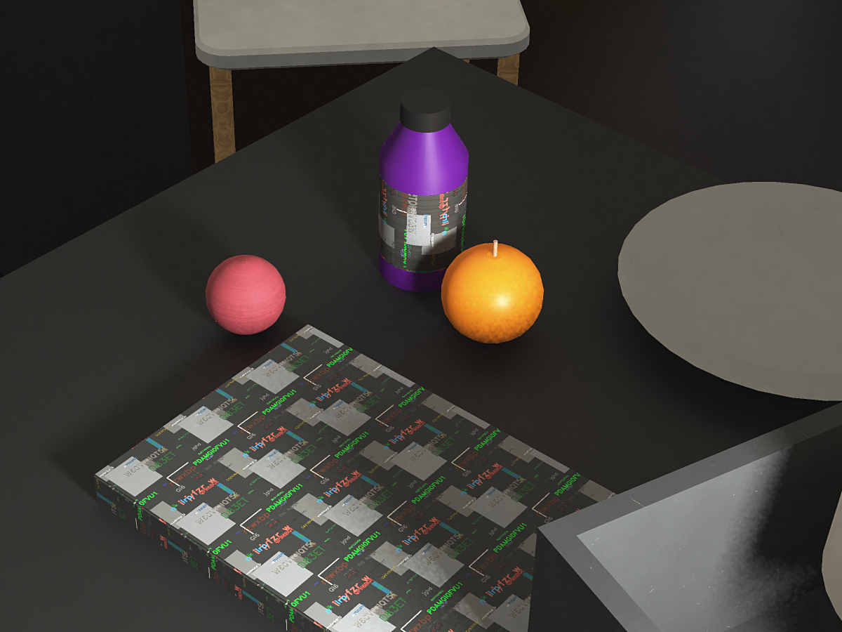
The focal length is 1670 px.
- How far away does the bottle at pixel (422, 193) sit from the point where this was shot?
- About 997 mm.
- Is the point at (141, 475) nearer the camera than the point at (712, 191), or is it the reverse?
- The point at (141, 475).
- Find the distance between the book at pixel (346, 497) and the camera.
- About 871 mm.
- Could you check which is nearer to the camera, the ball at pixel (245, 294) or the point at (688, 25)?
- The ball at pixel (245, 294).
